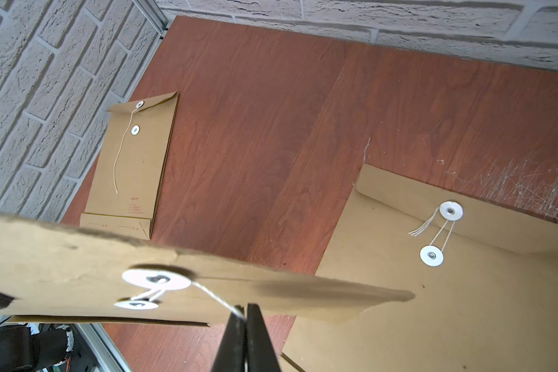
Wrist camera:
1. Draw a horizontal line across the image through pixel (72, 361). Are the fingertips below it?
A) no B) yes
A
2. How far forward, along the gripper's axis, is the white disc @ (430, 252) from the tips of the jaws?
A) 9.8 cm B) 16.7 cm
B
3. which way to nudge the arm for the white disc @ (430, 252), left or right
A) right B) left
A
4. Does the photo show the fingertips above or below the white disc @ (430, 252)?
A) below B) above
A
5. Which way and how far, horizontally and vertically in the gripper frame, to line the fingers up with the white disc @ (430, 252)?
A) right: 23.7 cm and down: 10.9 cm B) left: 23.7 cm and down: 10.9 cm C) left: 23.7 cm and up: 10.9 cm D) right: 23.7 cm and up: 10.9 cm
A
